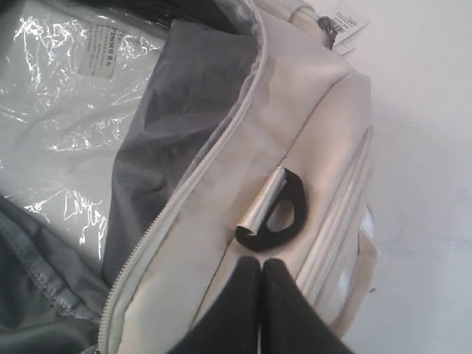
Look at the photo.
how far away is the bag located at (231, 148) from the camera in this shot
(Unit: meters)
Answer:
Its depth is about 0.231 meters.
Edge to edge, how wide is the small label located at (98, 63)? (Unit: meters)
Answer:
Probably around 0.028 meters.
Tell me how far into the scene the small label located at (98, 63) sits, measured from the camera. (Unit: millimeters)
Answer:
I'd say 374 millimeters.
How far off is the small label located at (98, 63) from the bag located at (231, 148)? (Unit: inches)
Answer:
Best guess: 8.4 inches.
